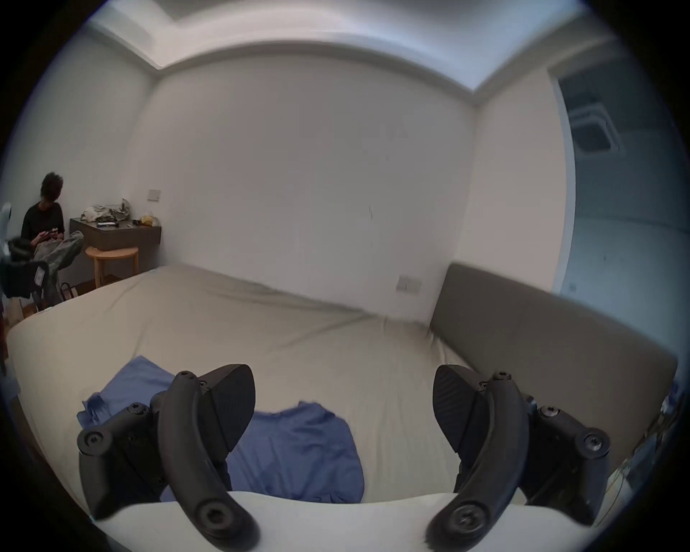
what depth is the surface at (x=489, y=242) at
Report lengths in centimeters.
100.6
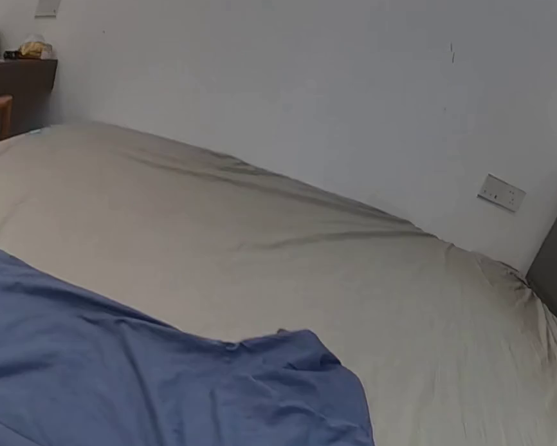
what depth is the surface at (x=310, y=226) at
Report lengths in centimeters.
98.8
